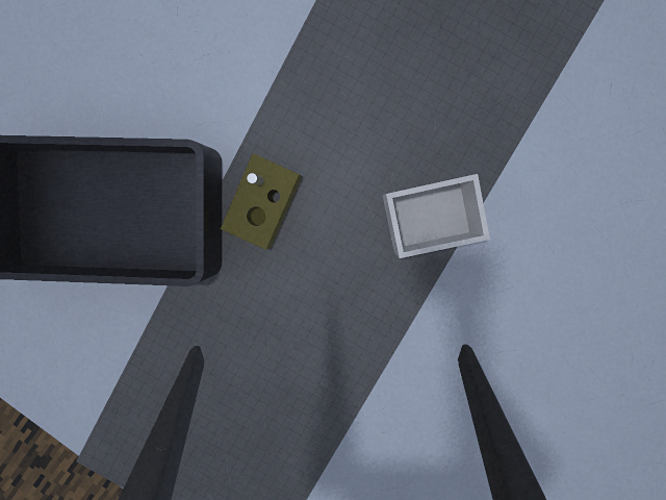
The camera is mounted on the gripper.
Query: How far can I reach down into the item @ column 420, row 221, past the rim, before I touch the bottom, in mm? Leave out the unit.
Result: 43
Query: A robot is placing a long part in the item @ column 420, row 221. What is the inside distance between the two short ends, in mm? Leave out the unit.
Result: 63
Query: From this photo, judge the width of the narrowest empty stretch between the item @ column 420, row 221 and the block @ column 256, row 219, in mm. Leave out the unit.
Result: 72
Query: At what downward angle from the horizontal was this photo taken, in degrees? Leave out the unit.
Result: 84
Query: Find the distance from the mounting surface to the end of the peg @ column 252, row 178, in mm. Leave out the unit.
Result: 28
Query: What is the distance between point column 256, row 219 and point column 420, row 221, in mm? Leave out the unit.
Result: 143
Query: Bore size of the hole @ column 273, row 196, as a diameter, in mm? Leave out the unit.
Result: 11
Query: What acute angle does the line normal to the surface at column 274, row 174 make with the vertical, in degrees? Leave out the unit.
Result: 0
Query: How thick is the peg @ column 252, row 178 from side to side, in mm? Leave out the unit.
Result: 8
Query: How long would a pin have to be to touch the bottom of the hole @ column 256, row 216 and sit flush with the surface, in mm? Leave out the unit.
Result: 15
